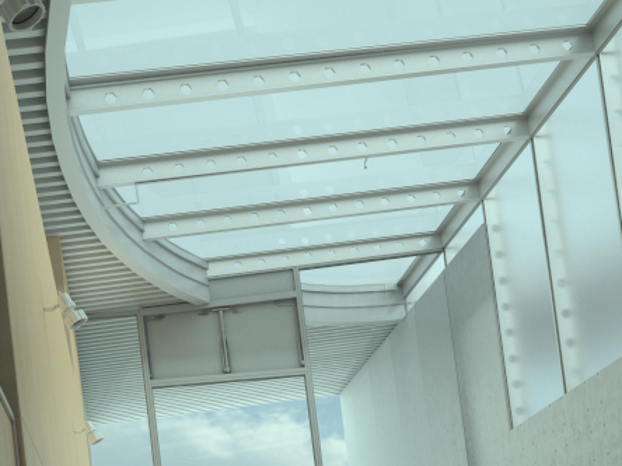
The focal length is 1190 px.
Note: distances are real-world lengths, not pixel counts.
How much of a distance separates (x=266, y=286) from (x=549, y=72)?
4907 millimetres

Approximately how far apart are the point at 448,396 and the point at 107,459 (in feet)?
14.3

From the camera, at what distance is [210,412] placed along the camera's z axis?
14691mm

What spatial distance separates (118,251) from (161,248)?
154 cm

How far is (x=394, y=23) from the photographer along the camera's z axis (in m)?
10.4

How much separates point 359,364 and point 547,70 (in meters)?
4.77

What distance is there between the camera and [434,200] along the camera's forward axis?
14.2 m

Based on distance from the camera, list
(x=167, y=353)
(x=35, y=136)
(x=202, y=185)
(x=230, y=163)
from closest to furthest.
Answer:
1. (x=35, y=136)
2. (x=230, y=163)
3. (x=202, y=185)
4. (x=167, y=353)

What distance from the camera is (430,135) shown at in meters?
12.5

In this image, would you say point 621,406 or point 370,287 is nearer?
point 621,406

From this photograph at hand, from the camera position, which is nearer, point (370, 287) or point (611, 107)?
point (611, 107)

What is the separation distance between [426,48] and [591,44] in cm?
147

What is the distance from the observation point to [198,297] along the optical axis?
14.9 m

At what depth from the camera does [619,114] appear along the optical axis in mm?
10638

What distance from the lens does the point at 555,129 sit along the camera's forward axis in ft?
39.6

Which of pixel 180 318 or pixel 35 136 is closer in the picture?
pixel 35 136

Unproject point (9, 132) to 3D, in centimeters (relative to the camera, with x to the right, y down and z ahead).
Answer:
(-123, -38, 522)

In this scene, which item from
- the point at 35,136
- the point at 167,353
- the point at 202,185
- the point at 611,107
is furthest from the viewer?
the point at 167,353

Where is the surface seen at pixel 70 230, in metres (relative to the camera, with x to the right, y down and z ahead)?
(-2.32, 0.00, 12.03)

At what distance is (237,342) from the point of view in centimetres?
1510

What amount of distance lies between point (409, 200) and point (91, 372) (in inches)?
169

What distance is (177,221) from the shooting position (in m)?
13.7

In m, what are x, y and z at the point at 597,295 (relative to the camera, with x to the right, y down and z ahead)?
(2.59, 0.56, 11.06)
